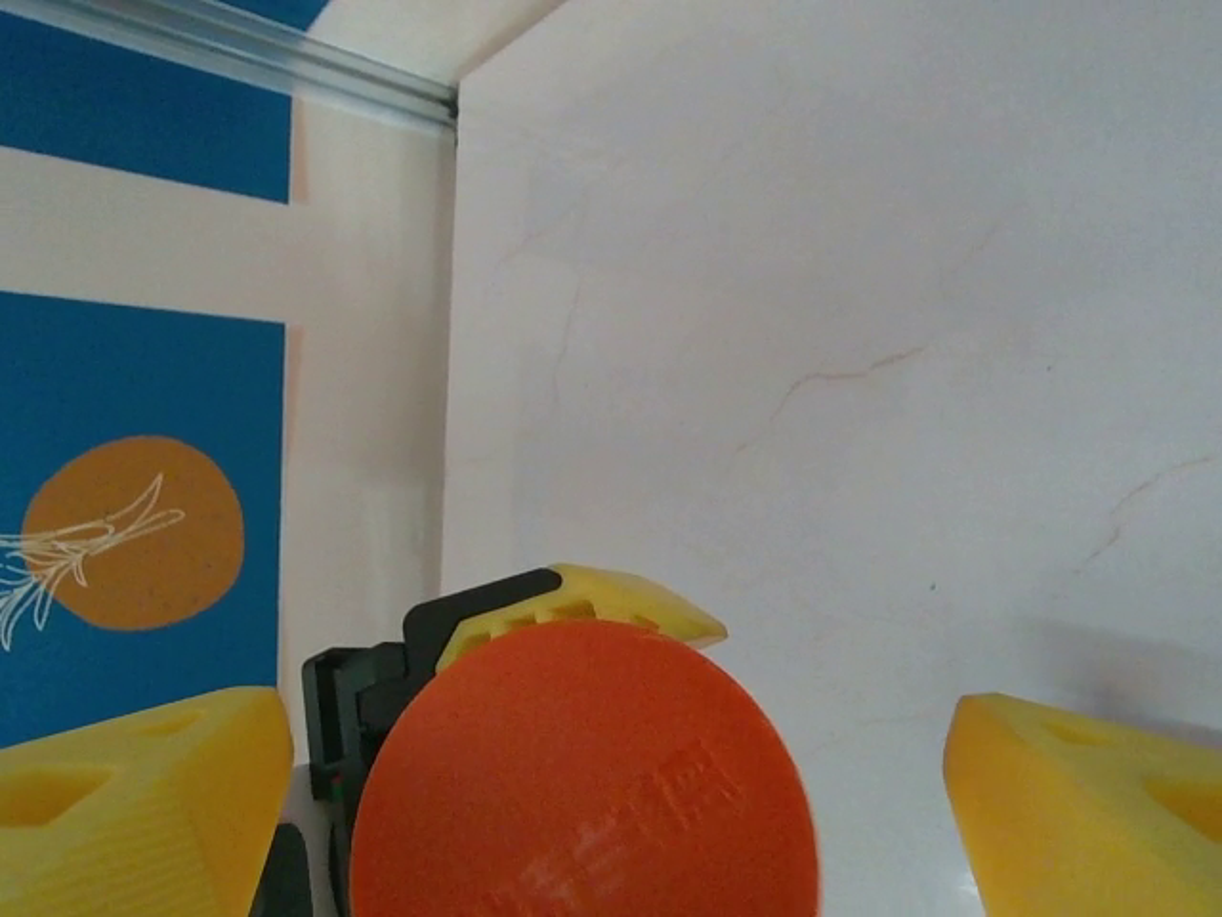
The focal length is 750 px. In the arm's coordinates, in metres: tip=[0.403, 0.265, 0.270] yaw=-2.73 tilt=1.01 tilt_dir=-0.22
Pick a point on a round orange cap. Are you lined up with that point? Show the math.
Round orange cap: at (583, 786)
Going straight down, the gripper lands at: (618, 726)
Gap right in the image ≈ 0.003 m
Gap up in the image ≈ -0.005 m
Image right, in the arm's axes = (cos(yaw), sin(yaw)) = (cos(-2.73), sin(-2.73)) = (-0.916, -0.400)
Image up, in the arm's axes = (-sin(yaw), cos(yaw)) = (0.400, -0.916)
Move = gap right × image right + gap up × image up = 0.003 × (-0.916, -0.400) + (-0.005) × (0.400, -0.916) = (-0.005, 0.003) m
Goal = tip + move = (0.403, 0.265) + (-0.005, 0.003) = (0.398, 0.268) m
Length of the move = √((-0.005)² + 0.003²) = 0.006 m
Lined up (within 0.02 m)? 0.006 < 0.02, so yes
